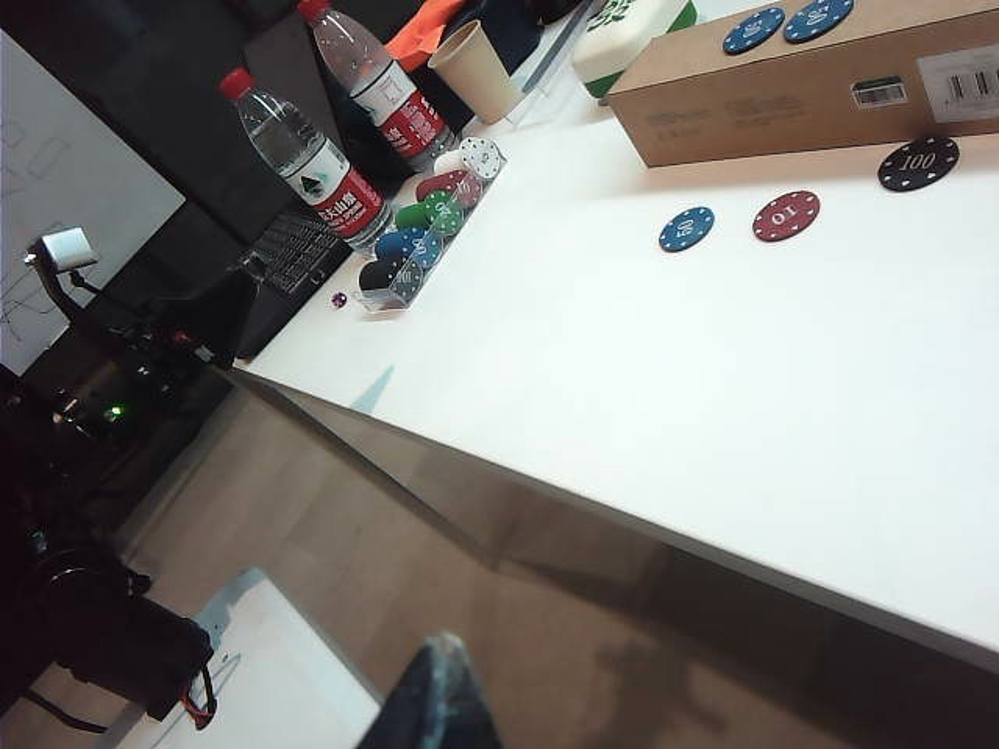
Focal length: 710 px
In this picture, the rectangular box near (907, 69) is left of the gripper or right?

Right.

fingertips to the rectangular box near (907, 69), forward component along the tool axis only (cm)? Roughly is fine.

33 centimetres.

